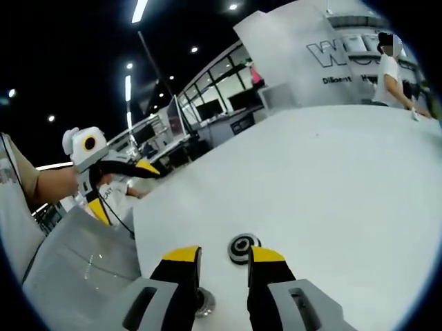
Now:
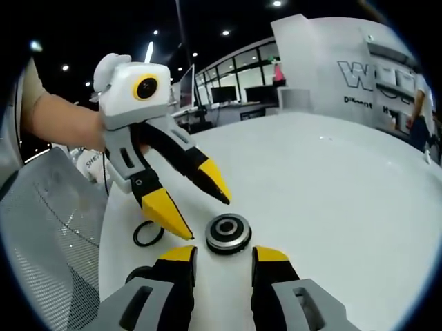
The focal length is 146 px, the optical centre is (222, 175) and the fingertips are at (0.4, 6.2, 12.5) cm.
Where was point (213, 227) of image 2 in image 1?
[232, 246]
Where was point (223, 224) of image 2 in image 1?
[239, 243]
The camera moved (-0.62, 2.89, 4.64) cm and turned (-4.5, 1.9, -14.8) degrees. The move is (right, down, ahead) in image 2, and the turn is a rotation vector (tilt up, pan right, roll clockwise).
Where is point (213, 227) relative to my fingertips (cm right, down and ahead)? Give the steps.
Same point in image 1: (232, 246)
Lens distortion: small
Without the rotation = (232, 246) rotated by (4.5, -1.9, 14.8) degrees = (211, 232)
Disparity in y = 232 - 227 = 5 px, too small to triangulate
Depth by eye: about 13.3 cm
Right of the camera: about -0.9 cm
Down from the camera: about 4.9 cm
Offset = (right, down, depth) - fingertips = (-0.9, 4.9, 13.3) - (0.4, 6.2, 12.5) = (-1.3, -1.3, 0.8) cm
Between the fingers? maybe
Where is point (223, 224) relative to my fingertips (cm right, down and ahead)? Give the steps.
Same point in image 1: (239, 243)
Lens distortion: small
Without the rotation = (239, 243) rotated by (4.5, -1.9, 14.8) degrees = (218, 231)
Disparity in y = 231 - 224 = 7 px, too small to triangulate
Depth by eye: about 13.2 cm
Right of the camera: about 0.1 cm
Down from the camera: about 4.6 cm
Offset = (right, down, depth) - fingertips = (0.1, 4.6, 13.2) - (0.4, 6.2, 12.5) = (-0.3, -1.6, 0.7) cm
Between the fingers? maybe
